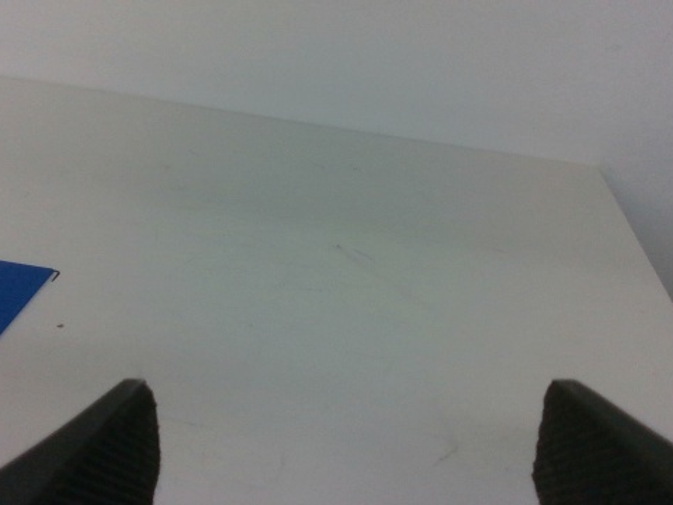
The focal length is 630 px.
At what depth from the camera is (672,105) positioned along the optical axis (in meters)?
0.606

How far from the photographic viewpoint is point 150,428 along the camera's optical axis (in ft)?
0.371

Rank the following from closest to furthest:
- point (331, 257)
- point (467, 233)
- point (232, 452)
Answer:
point (232, 452) < point (331, 257) < point (467, 233)

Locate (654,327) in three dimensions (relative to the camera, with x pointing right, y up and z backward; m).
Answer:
(0.199, -0.047, -0.409)

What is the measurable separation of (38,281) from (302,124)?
0.341 metres

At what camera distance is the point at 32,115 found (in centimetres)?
56.5

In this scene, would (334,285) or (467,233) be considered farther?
(467,233)

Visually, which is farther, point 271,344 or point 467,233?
point 467,233

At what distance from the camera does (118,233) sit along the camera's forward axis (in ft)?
1.364

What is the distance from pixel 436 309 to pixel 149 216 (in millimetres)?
207

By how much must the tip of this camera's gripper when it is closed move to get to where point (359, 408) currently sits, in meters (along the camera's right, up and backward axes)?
(0.009, -0.044, -0.192)

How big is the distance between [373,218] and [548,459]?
1.233ft

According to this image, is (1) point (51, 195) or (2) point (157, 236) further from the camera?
(1) point (51, 195)

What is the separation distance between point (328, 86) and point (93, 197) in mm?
266

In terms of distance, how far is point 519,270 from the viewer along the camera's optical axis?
0.447m

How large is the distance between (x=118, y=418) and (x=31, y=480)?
19mm

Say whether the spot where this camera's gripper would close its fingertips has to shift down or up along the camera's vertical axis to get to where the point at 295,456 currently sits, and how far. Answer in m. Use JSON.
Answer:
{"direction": "down", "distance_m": 0.058}

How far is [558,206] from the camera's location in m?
0.545

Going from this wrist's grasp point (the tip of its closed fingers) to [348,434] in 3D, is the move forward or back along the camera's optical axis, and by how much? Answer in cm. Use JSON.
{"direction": "forward", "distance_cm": 17.6}

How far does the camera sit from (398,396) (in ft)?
1.055

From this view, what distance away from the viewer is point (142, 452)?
10.8cm

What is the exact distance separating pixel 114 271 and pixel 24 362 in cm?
8.8

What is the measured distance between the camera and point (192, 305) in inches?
14.22

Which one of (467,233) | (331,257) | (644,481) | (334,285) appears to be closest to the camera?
(644,481)

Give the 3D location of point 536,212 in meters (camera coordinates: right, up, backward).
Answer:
(0.164, 0.033, -0.531)

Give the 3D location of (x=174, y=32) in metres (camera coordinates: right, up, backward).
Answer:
(-0.154, 0.209, -0.599)

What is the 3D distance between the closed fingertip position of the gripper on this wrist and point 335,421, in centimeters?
18.8
